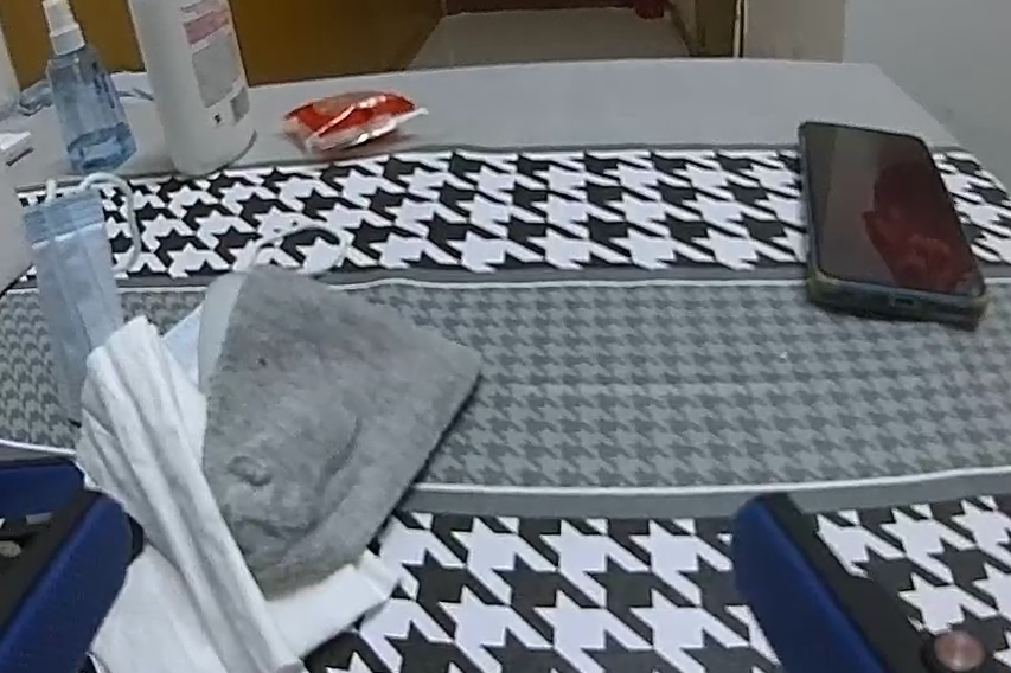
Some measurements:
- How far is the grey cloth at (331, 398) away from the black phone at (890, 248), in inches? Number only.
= 8.9
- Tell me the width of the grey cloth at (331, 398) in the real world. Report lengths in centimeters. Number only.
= 6.2
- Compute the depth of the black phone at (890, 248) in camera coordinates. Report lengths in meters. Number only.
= 0.252
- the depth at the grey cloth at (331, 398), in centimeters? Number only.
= 20.9
